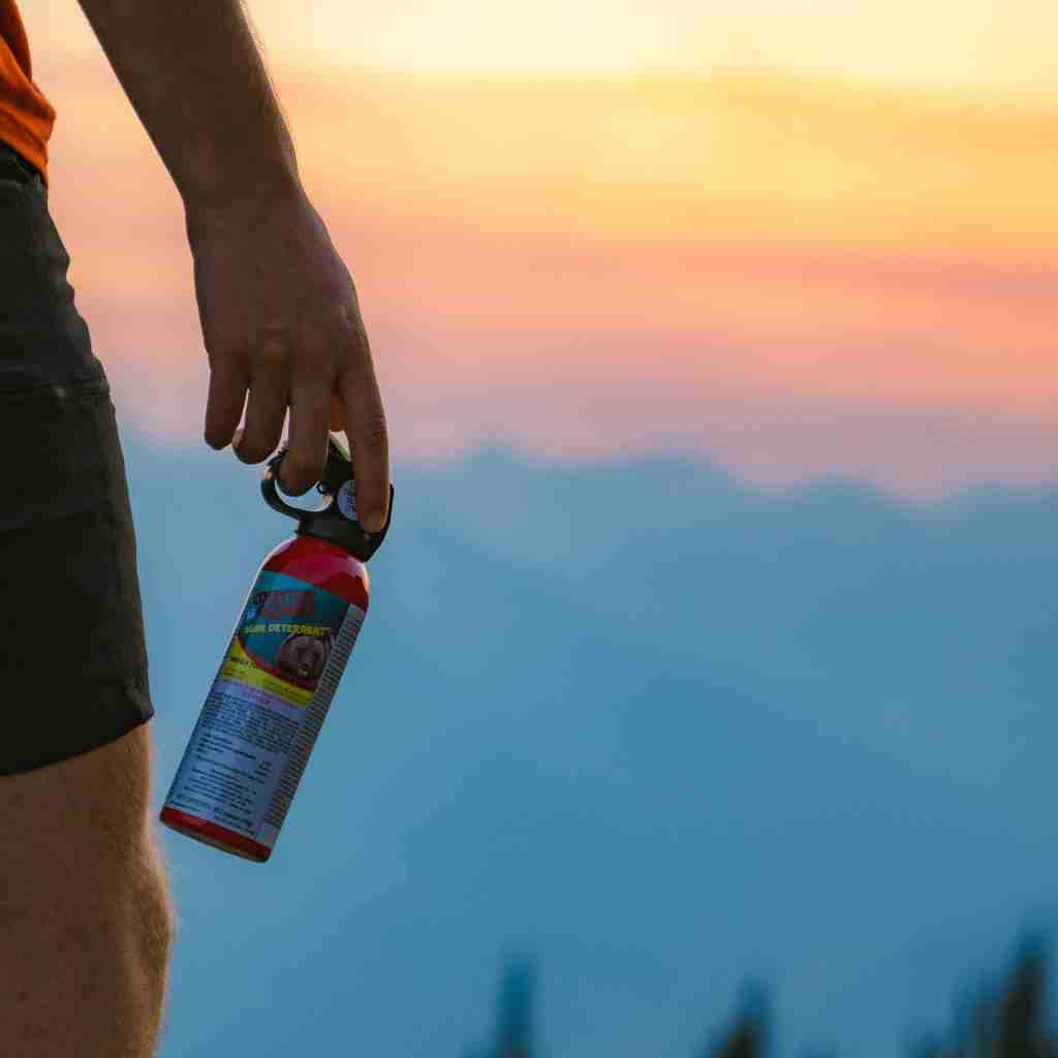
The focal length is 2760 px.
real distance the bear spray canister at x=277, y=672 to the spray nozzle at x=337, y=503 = 0.1 m
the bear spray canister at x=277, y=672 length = 0.2 m
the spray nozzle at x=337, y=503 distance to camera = 1.5 m
